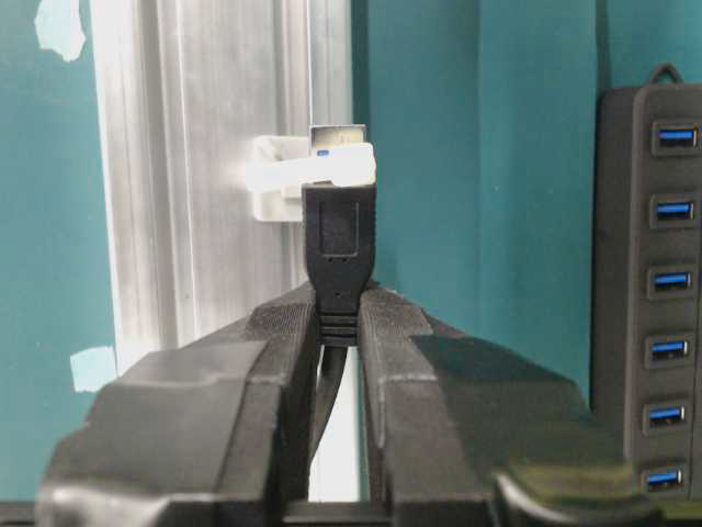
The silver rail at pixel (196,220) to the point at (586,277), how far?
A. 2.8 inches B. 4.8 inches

B

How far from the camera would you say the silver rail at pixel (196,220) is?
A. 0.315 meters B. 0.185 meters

B

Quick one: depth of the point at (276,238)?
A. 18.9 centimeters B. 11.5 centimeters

A

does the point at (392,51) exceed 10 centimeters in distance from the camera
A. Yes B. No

A

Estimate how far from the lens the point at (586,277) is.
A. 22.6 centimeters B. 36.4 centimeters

A

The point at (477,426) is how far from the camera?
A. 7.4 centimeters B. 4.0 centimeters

A

